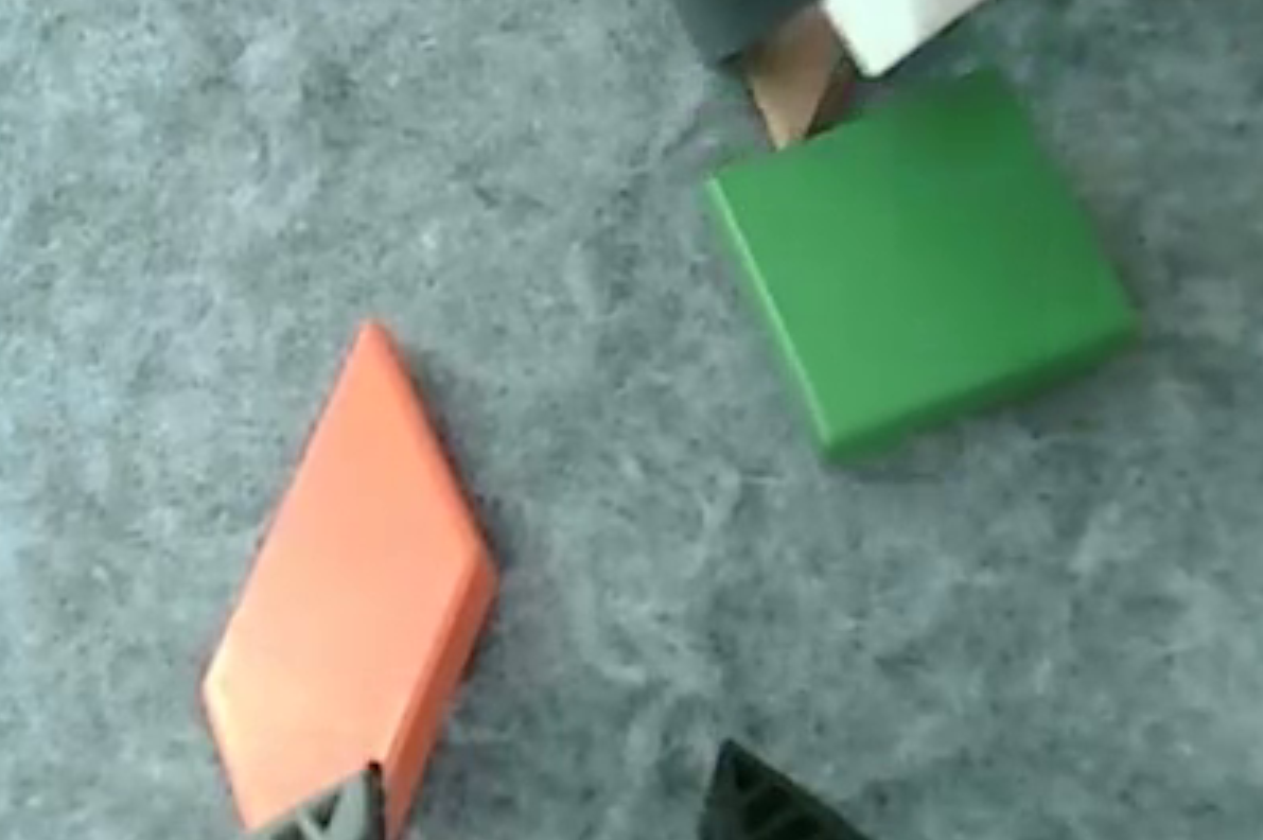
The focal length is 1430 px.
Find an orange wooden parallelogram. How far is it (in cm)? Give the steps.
Position in the image: (351, 602)
Endpoints: (257, 554), (478, 645)
Apparent size = sqrt((478 - 257)**2 + (645 - 554)**2) = 239 px
Real size ~ 2.5 cm
Distance = focal length * real size / apparent size = 1430 * 2.5 / 239 = 15.0 cm
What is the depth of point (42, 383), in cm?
16.6
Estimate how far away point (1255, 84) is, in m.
0.152
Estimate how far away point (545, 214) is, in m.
0.161
